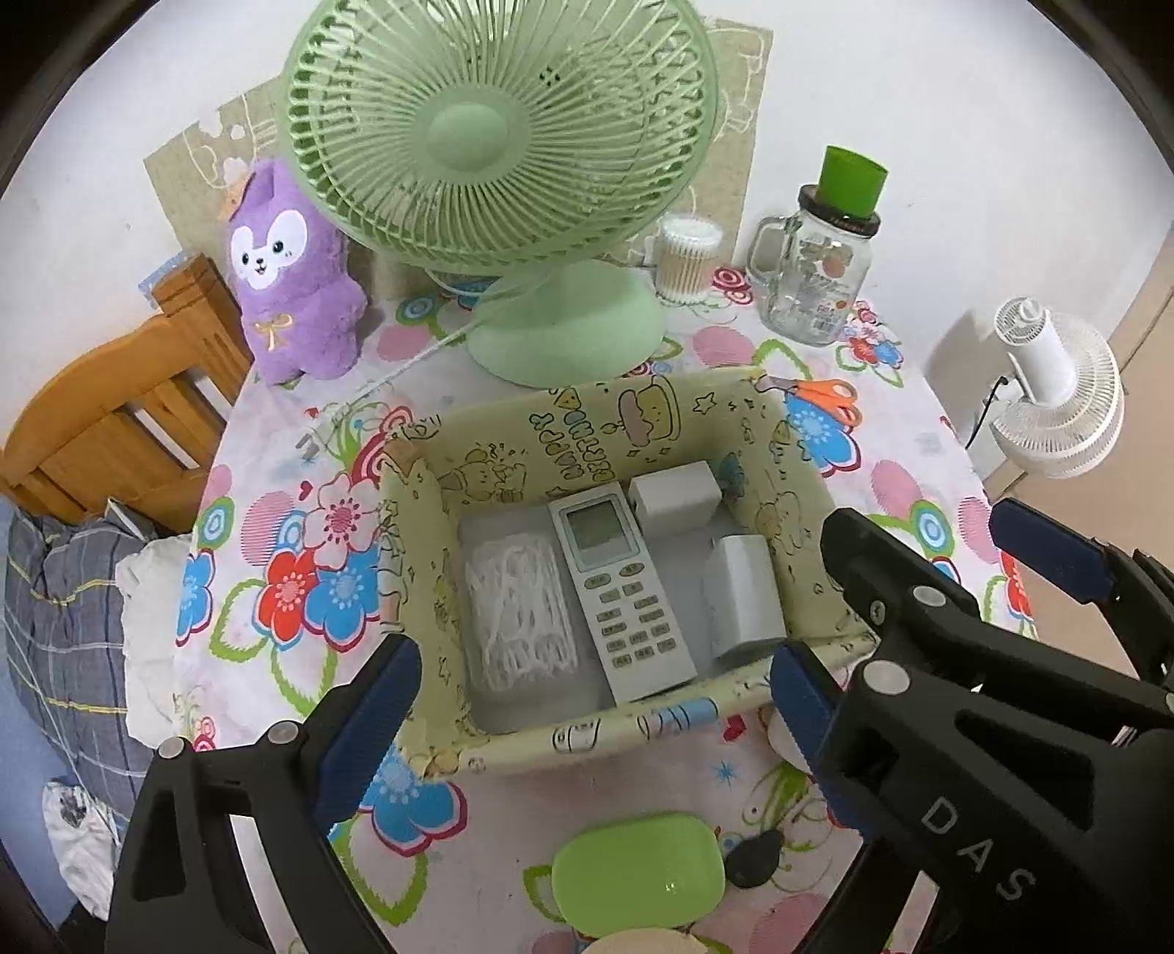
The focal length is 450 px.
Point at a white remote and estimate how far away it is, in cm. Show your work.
Position in the image: (646, 657)
Opposite edges: (582, 605), (658, 578)
Size in the image = sqrt((658 - 582)**2 + (605 - 578)**2) = 81 px
Real size ~ 4.3 cm
Distance from the camera = focal length * real size / size in the image = 450 * 4.3 / 81 = 23.9 cm
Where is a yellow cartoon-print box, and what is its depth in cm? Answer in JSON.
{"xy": [536, 448], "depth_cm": 22.8}
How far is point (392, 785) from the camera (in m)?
0.21
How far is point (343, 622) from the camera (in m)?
0.25
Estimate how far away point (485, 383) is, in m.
0.35
